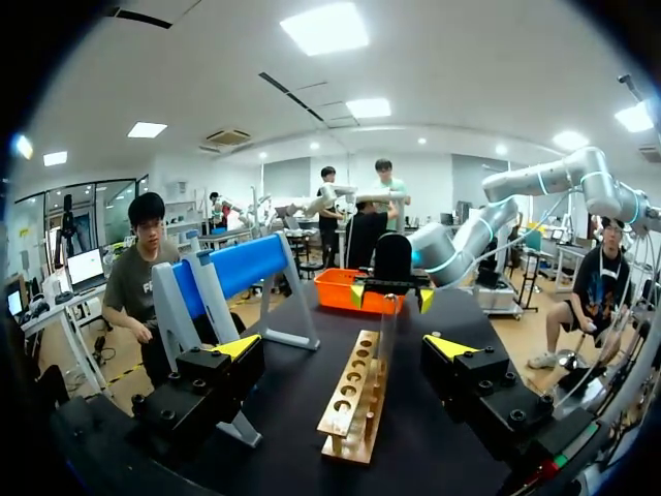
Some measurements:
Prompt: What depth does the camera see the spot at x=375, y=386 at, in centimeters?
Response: The depth is 28.3 cm.

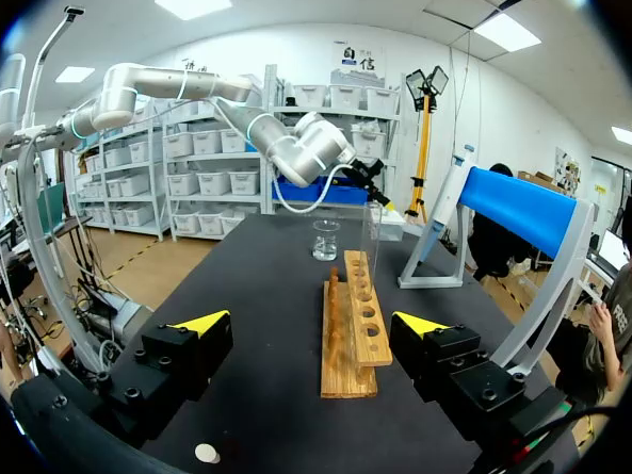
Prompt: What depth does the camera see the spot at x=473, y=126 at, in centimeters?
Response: The depth is 202.1 cm.

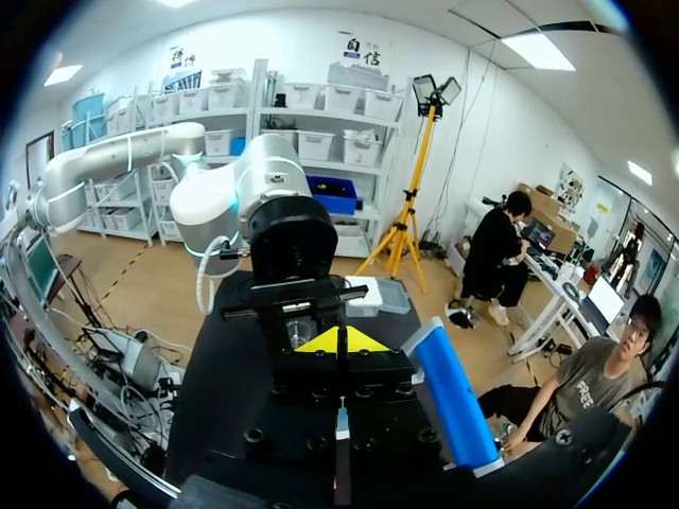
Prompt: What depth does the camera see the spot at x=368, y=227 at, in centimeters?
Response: The depth is 235.3 cm.

